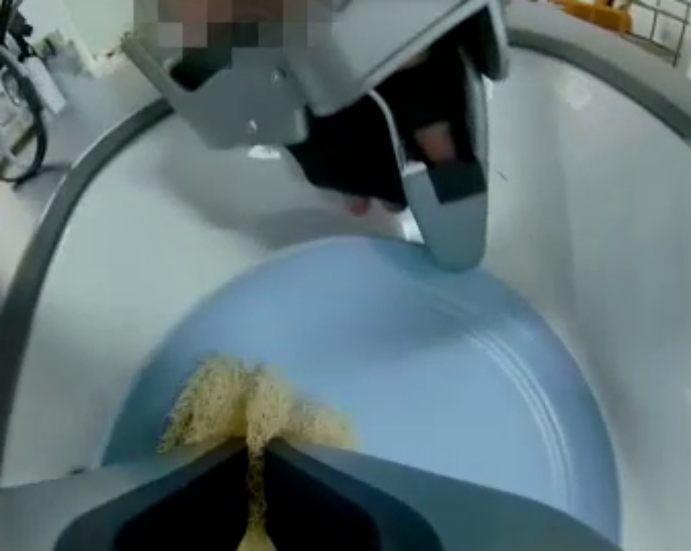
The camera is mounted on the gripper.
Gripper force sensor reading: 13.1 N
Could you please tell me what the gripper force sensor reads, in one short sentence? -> The gripper force sensor reads 13.1 N.
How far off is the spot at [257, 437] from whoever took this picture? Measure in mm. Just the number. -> 98
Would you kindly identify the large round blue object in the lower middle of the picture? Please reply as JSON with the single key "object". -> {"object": "plate"}
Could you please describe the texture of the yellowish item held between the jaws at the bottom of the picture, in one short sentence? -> It has a rough, porous texture full of little holes.
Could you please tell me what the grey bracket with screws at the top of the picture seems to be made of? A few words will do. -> Metal, by its look
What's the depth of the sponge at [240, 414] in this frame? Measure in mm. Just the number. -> 101
